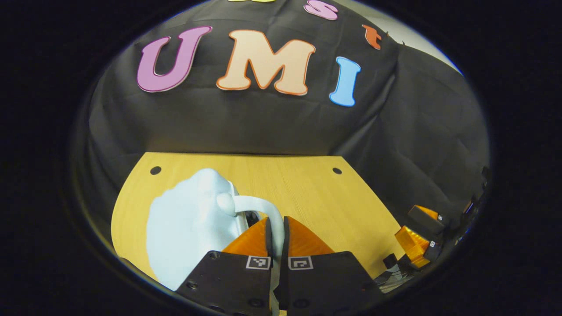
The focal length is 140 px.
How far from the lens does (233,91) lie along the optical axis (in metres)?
0.426

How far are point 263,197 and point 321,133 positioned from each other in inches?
18.38

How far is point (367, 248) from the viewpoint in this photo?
313mm

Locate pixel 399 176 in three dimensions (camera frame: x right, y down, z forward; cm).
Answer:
(83.8, 12.8, 71.4)

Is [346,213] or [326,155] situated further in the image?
[326,155]

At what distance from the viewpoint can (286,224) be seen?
122 mm

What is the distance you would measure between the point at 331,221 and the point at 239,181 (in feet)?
1.188

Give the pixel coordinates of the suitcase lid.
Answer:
(189, 228)

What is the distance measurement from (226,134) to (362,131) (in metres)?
0.813

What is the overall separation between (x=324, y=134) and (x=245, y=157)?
42.5 centimetres

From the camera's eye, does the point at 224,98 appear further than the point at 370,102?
No

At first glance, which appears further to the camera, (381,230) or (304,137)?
(304,137)

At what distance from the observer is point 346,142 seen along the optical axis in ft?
2.672

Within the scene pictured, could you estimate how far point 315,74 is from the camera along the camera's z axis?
466 millimetres

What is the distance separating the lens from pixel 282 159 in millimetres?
668

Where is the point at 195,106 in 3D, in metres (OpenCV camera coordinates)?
(-0.308, -0.220, 0.411)

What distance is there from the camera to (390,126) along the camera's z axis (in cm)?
74.1

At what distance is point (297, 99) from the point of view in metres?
0.526
